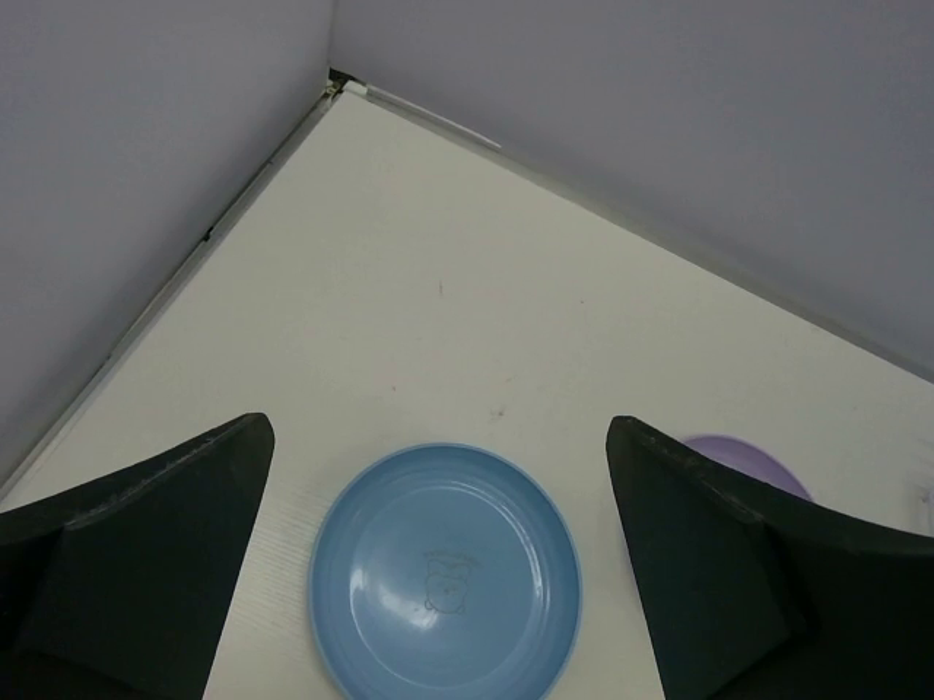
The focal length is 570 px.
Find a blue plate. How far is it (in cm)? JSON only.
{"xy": [445, 575], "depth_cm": 41.8}
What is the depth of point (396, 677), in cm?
37.7
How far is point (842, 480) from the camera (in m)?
0.564
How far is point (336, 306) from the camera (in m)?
0.506
